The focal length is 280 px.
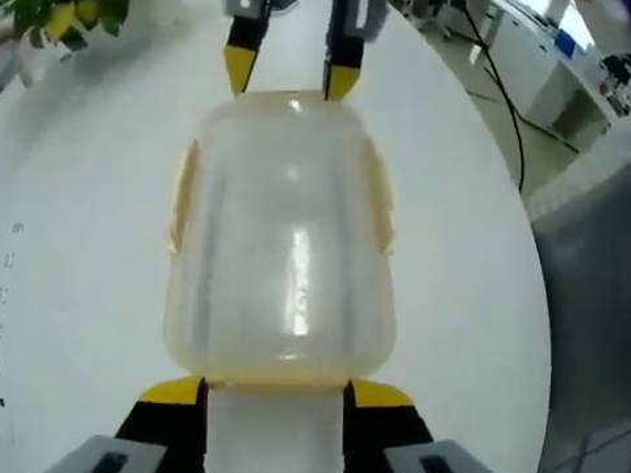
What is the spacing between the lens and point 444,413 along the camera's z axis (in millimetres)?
168

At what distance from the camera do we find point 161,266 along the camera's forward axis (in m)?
0.192

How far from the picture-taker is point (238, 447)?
14.5 cm

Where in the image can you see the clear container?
[280,247]

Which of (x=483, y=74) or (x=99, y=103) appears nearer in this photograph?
(x=99, y=103)

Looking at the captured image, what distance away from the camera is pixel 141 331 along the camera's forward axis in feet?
0.555

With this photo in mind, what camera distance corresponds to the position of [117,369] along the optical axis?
153mm

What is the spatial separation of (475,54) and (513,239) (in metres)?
3.283

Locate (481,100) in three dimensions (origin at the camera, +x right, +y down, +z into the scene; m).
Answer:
(1.532, -1.214, 1.941)

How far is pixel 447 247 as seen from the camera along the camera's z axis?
0.739 ft

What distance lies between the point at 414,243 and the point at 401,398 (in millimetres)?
155

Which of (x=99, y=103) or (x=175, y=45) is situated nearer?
(x=99, y=103)

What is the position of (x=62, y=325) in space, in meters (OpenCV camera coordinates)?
(-0.218, 0.076, 0.157)

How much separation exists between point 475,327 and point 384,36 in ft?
1.539

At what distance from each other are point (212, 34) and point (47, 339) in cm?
48.7

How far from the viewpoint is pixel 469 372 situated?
183mm

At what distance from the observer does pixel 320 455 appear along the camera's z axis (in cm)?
14.9

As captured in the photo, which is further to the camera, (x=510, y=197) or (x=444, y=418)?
(x=510, y=197)
